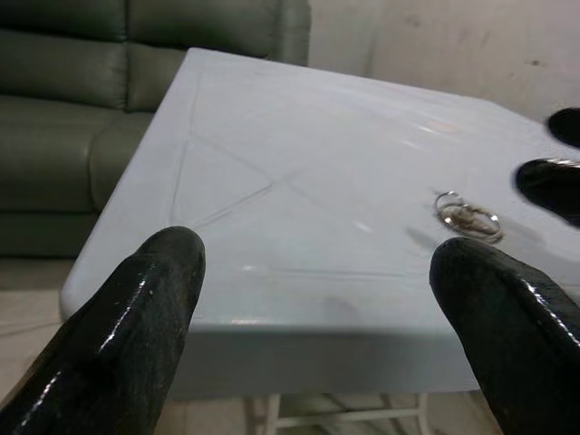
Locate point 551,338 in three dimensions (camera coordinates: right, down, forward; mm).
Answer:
(44, 20, 62)

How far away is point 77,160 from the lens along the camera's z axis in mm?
912

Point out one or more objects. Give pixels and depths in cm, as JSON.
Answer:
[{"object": "keys", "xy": [468, 217], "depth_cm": 26.9}]

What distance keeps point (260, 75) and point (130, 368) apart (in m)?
0.656

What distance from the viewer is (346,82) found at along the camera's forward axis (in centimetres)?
76.8

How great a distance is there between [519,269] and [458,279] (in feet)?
0.055

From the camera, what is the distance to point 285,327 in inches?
5.97

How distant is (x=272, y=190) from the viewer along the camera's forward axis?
10.05 inches

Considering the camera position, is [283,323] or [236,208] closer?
[283,323]

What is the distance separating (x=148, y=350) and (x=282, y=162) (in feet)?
0.820

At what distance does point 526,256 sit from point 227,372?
207 mm

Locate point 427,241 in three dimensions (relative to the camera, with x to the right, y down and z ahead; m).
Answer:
(0.085, 0.014, 0.235)

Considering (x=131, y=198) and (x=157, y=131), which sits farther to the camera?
(x=157, y=131)

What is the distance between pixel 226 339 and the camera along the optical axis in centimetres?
14.7

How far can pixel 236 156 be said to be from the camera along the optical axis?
0.979 feet

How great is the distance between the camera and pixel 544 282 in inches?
2.87

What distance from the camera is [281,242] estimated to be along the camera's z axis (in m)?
0.202

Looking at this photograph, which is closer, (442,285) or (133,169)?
(442,285)
